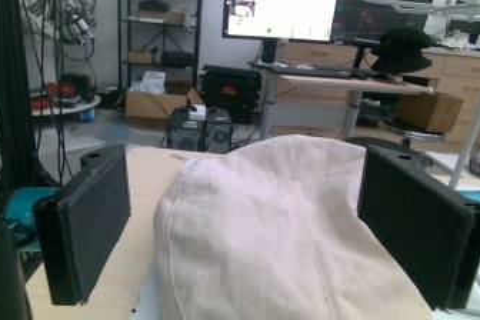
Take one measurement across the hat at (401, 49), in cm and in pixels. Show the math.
Real size ≈ 21.5 cm
Opposite edges: (401, 27), (401, 72)
Apparent size = 72 - 27 = 45 px
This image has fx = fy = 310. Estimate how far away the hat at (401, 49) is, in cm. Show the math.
Depth = focal length × real size / apparent size = 310 × 21.5 / 45 = 148.1 cm
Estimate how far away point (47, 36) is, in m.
2.332
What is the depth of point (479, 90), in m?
2.533
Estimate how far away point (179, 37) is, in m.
3.149
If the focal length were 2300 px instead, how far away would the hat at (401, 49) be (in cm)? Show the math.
Depth = focal length × real size / apparent size = 2300 × 21.5 / 45 = 1098.9 cm
